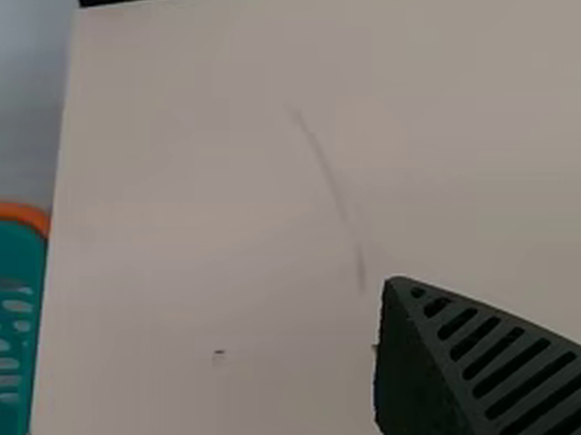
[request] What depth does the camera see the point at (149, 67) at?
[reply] About 42.6 cm
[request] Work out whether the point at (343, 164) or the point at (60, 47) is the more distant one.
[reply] The point at (60, 47)
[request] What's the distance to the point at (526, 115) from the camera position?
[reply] About 38.6 cm
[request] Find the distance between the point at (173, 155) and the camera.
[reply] About 38.6 cm
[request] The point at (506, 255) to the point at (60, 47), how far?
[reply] About 32.4 cm
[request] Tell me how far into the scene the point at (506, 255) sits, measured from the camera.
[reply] About 34.0 cm
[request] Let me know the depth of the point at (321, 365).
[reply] About 31.4 cm
